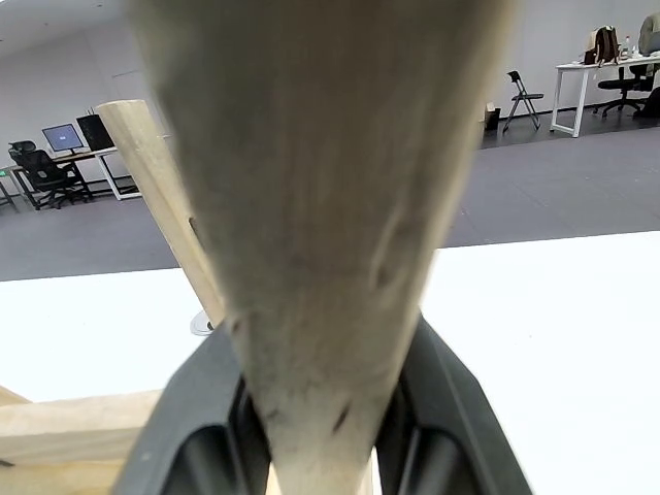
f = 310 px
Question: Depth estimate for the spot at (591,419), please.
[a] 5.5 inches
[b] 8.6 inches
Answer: [b]

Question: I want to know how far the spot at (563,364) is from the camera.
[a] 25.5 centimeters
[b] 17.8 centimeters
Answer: [a]

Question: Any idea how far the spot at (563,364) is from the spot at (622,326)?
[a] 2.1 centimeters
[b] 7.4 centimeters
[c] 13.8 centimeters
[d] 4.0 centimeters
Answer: [b]

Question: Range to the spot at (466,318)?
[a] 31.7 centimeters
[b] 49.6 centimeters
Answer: [a]

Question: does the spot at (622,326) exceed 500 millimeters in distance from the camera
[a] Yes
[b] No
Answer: [b]

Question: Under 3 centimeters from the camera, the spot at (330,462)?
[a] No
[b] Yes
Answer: [a]

